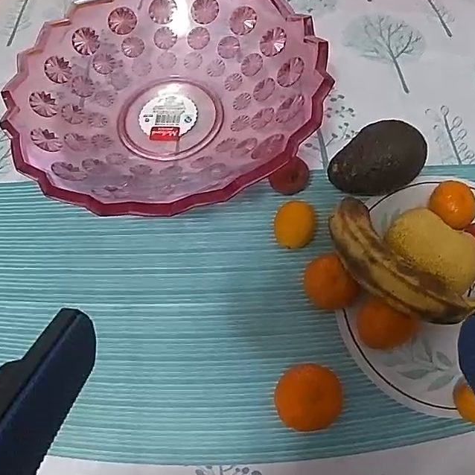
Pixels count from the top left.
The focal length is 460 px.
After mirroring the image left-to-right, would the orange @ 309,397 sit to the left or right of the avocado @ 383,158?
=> right
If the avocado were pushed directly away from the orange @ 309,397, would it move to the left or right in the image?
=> right
